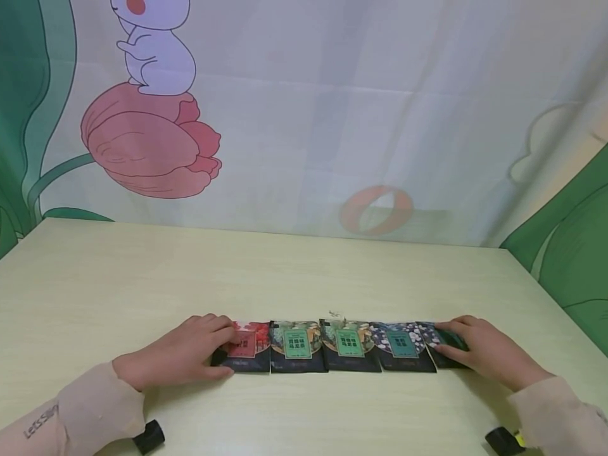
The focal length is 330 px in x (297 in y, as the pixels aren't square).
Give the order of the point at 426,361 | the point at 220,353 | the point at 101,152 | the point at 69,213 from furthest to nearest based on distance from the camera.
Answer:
1. the point at 69,213
2. the point at 101,152
3. the point at 426,361
4. the point at 220,353

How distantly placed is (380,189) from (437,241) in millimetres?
216

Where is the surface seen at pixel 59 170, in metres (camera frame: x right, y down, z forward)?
(-0.455, -0.119, 0.572)

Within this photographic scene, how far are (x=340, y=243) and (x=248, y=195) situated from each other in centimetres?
22.7

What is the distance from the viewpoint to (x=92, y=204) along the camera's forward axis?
625 millimetres

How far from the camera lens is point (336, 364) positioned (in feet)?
1.504

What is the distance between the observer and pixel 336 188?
24.91 inches

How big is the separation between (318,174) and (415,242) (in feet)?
0.975

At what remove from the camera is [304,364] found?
1.475 ft

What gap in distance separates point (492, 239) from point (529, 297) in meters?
0.169

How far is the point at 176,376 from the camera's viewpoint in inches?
14.02

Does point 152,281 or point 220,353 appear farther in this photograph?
point 152,281

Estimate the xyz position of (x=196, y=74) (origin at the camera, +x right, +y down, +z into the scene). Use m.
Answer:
(-0.163, -0.258, 0.482)

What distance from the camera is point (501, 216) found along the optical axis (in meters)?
0.720

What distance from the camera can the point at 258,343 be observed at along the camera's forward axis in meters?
0.465

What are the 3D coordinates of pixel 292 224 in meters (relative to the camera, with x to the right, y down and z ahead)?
(-0.026, -0.007, 0.679)

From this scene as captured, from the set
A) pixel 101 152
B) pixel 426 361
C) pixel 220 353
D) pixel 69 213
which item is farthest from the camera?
pixel 69 213

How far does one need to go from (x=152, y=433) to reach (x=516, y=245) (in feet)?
2.532

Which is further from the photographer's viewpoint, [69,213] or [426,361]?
[69,213]

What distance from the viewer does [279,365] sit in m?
0.442

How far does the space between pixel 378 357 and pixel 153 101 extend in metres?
0.550

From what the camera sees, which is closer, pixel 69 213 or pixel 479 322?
pixel 479 322

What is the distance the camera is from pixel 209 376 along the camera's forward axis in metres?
0.385
